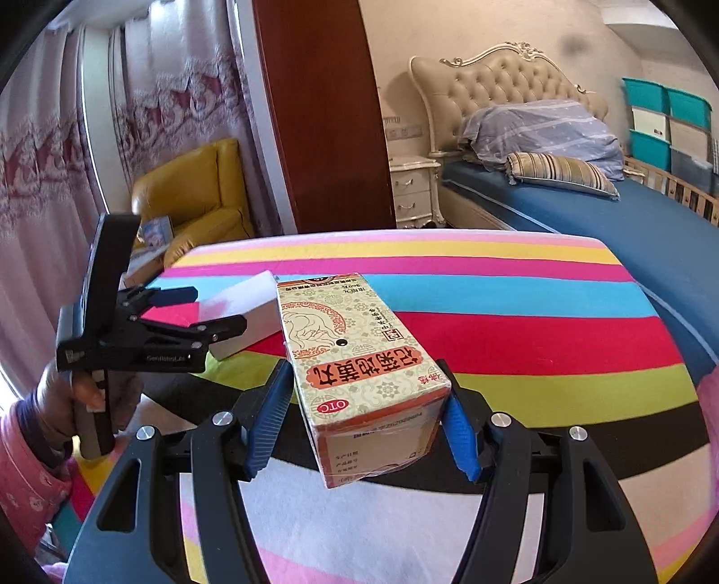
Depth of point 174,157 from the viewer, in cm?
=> 139.9 centimetres, roughly.
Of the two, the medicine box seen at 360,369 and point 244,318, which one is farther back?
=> My answer is point 244,318.
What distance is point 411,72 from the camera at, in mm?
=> Somewhere near 1319 millimetres.
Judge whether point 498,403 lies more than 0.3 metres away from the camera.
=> No.
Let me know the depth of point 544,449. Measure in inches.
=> It's roughly 2.5 inches from the lens.
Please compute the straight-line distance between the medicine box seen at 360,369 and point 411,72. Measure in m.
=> Around 1.931 metres, point to point.
